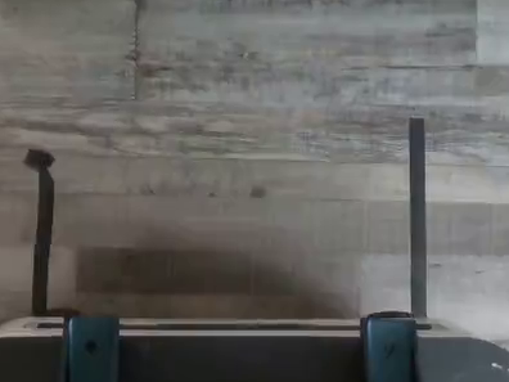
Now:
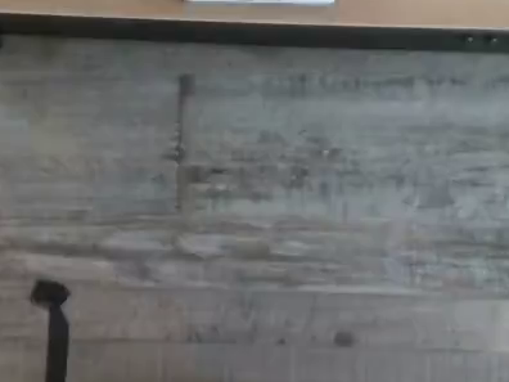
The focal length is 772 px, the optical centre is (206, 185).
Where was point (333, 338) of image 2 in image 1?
[250, 192]
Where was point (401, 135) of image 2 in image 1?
[302, 42]
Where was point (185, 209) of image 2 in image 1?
[140, 96]
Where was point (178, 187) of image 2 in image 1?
[135, 80]
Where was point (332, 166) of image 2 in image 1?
[251, 65]
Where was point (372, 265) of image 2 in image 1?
[278, 139]
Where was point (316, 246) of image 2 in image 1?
[238, 124]
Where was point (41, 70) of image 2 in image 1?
out of view
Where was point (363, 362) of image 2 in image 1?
[270, 208]
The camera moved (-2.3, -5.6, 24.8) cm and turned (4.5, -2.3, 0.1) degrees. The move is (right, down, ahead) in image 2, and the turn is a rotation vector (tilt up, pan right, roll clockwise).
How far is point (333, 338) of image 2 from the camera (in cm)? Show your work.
In image 1: (250, 192)
Lens distortion: small
Without the rotation = (250, 192) rotated by (-4.5, 2.3, -0.1) degrees = (281, 253)
Disparity in y = 253 - 338 = -85 px
Pixels from centre = 253 - 185 = 68 px
Depth = (focal length × move down - pixels from centre × move ahead) / disparity = (772 × (-5.6) - 68 × 24.8) / (-85) = (-4323.2 - 1686.4) / (-85) = -6009.6 / (-85) = 70.7 cm
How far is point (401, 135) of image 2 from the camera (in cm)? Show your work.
In image 1: (302, 42)
Lens distortion: small
Without the rotation = (302, 42) rotated by (-4.5, 2.3, -0.1) degrees = (332, 103)
Disparity in x = 332 - 401 = -69 px
Pixels from centre = 332 - 206 = 126 px
Depth = (focal length × move right - pixels from centre × move ahead) / disparity = (772 × (-2.3) - 126 × 24.8) / (-69) = (-1775.6 - 3124.8) / (-69) = -4900.4 / (-69) = 71.0 cm
